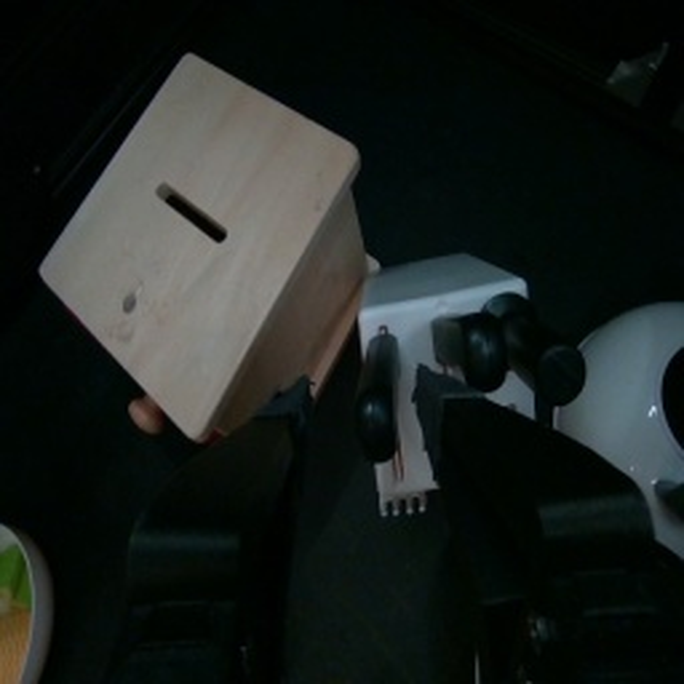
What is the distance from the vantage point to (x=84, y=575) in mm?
343

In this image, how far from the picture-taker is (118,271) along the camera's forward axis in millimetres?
268

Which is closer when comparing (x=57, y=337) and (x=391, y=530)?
(x=391, y=530)

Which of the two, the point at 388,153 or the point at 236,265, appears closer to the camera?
the point at 236,265

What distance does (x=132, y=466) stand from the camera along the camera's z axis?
1.193ft

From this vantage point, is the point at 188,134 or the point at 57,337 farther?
the point at 57,337

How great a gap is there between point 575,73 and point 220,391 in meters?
0.386

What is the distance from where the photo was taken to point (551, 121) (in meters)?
0.380

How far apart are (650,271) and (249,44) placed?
46.1cm

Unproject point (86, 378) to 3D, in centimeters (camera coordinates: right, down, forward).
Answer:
(-24.8, 2.5, 40.5)

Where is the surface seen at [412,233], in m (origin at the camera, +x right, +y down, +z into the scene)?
(0.064, -0.074, 0.376)

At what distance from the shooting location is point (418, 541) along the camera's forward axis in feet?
1.001

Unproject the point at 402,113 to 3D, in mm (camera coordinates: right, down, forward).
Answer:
(61, -174, 421)

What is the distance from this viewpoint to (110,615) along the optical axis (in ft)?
1.077

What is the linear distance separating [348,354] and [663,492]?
224 millimetres

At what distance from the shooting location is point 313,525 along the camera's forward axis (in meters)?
0.326

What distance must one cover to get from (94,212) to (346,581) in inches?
10.48

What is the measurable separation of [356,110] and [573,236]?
0.753 feet

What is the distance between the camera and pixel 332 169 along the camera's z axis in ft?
0.841

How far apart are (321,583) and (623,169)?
353 millimetres

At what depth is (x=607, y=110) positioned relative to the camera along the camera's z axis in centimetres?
37.0
